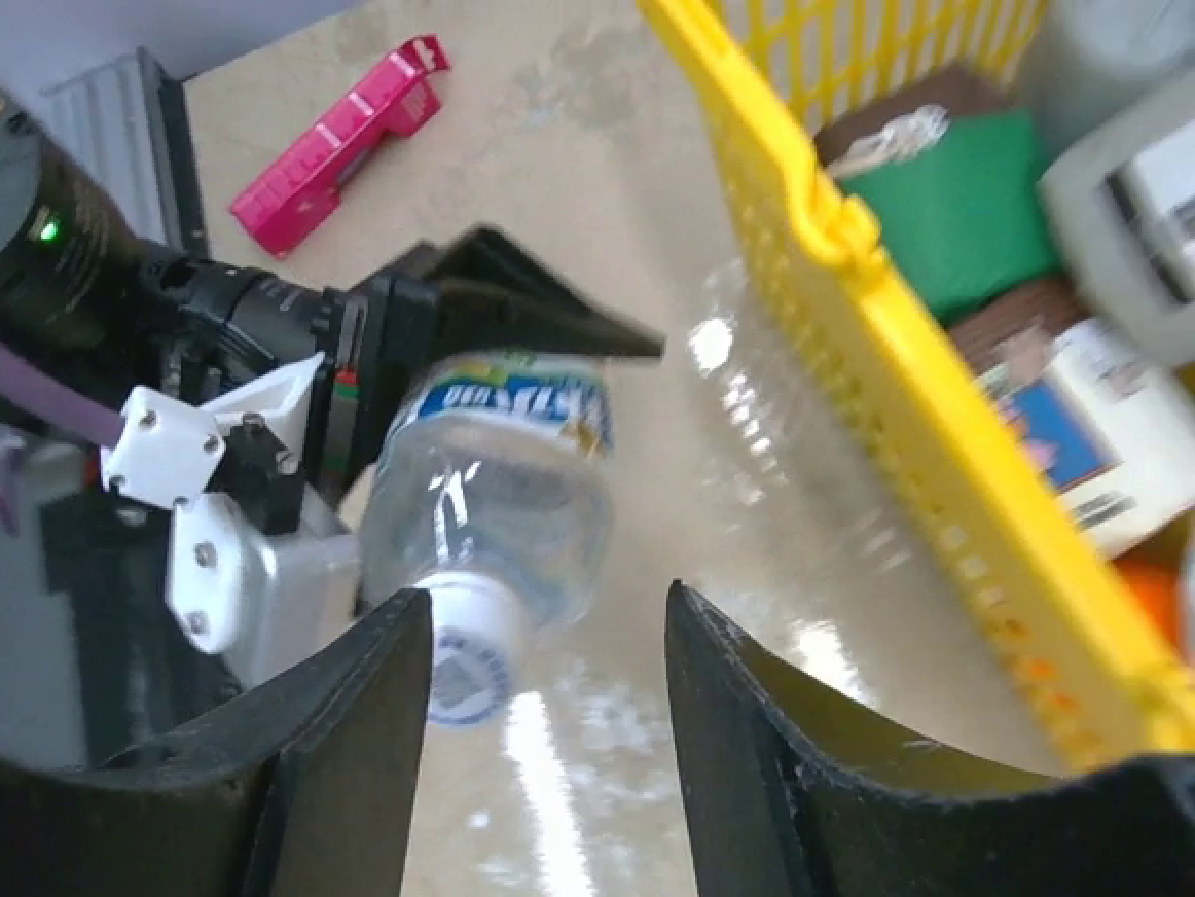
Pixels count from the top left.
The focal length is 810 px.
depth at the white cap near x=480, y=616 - 165 millimetres.
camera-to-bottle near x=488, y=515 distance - 190 millimetres.
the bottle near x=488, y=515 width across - 62 millimetres.
